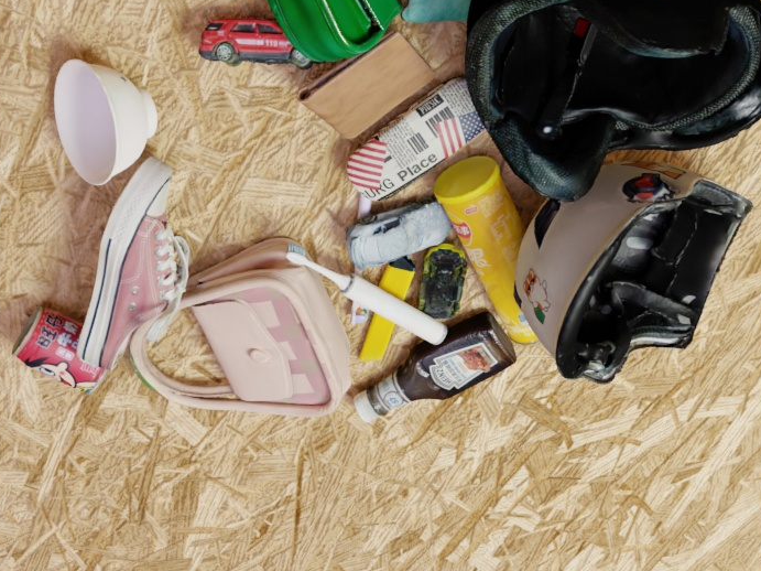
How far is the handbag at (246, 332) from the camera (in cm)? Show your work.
Edges: (128, 345), (349, 345)
True size across the line of sight: about 24.4 cm
Size in the image = 349 - 128 = 221 px
Focal length: about 1010 px
Distance from the camera = focal length * true size / size in the image = 1010 * 24.4 / 221 = 111.5 cm
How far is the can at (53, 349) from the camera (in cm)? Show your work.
Edges: (22, 330), (105, 371)
True size across the line of sight: about 10.1 cm
Size in the image = sqrt((105 - 22)^2 + (371 - 330)^2) = 93 px
Distance from the camera = focal length * true size / size in the image = 1010 * 10.1 / 93 = 109.7 cm
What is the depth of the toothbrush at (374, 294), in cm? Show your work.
Edges: (288, 251), (444, 339)
True size across the line of sight: about 19.3 cm
Size in the image = sqrt((444 - 288)^2 + (339 - 251)^2) = 179 px
Distance from the camera = focal length * true size / size in the image = 1010 * 19.3 / 179 = 108.9 cm
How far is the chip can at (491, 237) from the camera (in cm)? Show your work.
Edges: (448, 167), (536, 339)
True size across the line of sight: about 20.8 cm
Size in the image = sqrt((536 - 448)^2 + (339 - 167)^2) = 193 px
Distance from the camera = focal length * true size / size in the image = 1010 * 20.8 / 193 = 108.8 cm
